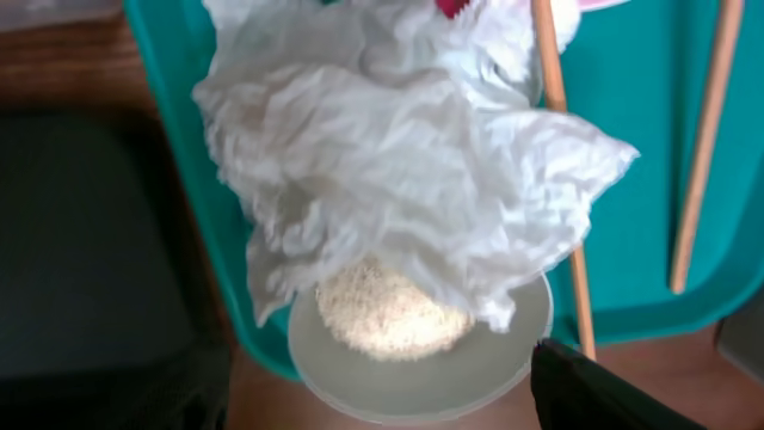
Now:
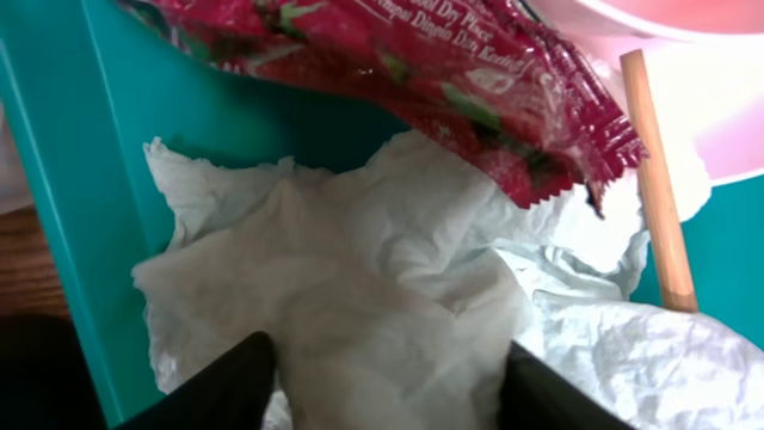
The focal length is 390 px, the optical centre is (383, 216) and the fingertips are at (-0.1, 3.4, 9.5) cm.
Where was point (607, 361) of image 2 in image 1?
[519, 152]
